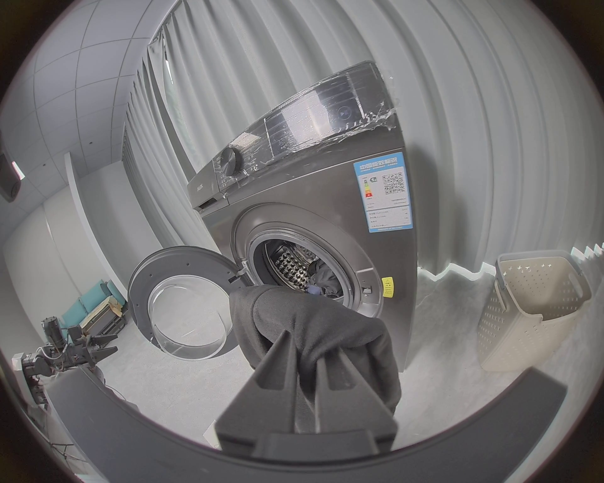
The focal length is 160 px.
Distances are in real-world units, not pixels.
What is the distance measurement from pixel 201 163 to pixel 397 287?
4.971 ft

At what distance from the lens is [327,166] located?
228mm

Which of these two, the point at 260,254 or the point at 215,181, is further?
the point at 260,254

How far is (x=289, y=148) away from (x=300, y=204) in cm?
9.7

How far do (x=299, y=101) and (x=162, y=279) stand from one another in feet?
1.874

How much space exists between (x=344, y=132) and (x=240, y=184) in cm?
23.5

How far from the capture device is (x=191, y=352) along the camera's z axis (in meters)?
0.446

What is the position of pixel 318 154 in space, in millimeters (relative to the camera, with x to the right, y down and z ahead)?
(23, -126, 222)

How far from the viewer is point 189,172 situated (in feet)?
4.000

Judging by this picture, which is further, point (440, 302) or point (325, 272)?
point (440, 302)

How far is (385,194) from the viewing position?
0.688 feet

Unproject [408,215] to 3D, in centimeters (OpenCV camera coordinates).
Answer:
(15.1, -3.6, 20.7)

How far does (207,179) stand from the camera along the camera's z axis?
1.245 feet

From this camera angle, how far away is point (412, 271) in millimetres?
246

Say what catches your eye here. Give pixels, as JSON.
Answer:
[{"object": "curtain", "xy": [504, 125]}]

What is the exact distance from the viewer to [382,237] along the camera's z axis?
24.5cm

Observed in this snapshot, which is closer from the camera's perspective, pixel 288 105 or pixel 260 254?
pixel 288 105

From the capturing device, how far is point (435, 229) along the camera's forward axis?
65.3 cm
